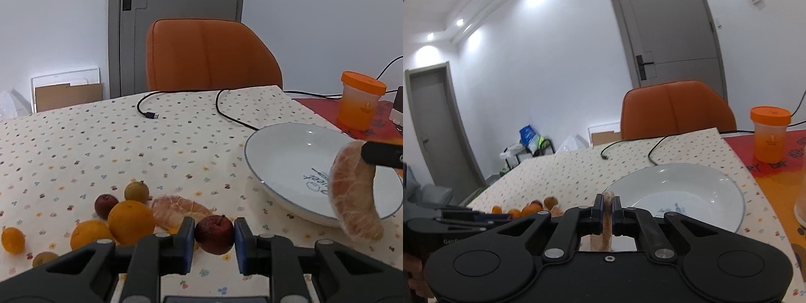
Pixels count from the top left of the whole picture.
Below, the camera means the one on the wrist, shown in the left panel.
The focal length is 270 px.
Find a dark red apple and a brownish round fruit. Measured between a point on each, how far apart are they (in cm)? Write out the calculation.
Dark red apple: at (215, 234), depth ~ 13.8 cm
Brownish round fruit: at (137, 191), depth ~ 26.2 cm
Difference in the image plane ~ 8.0 cm
Depth difference = 26.2 - 13.8 = 12.4 cm
Distance = sqrt(difference in the image plane**2 + depth difference**2) = sqrt(8.0**2 + 12.4**2) = 14.8 cm
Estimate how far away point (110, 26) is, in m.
1.398
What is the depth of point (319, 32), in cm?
110.3
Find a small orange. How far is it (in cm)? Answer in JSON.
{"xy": [13, 239], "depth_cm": 18.5}
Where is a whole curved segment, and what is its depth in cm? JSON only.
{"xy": [356, 194], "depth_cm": 17.9}
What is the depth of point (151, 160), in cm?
34.3
